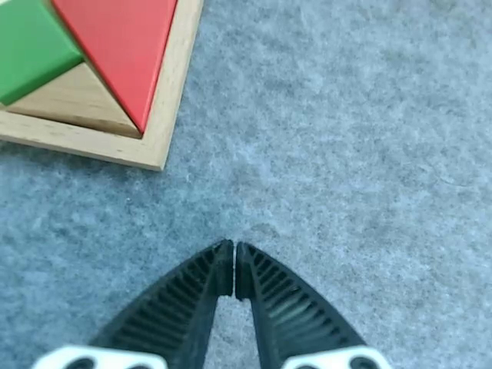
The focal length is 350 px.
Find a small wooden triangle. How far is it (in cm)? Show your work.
Location: (75, 99)
Endpoints: (73, 124), (86, 64)
Size in pixels = √((86 − 73)² + (124 − 64)²) = 61 px
True size ≈ 2.4 cm
Distance from the camera = focal length × true size / size in pixels = 350 × 2.4 / 61 = 13.8 cm
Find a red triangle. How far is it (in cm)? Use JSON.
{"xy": [121, 34], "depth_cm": 14.0}
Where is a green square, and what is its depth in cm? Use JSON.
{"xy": [38, 50], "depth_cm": 13.4}
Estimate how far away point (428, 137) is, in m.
0.164
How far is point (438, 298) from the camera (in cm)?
14.9
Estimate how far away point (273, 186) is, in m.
0.148
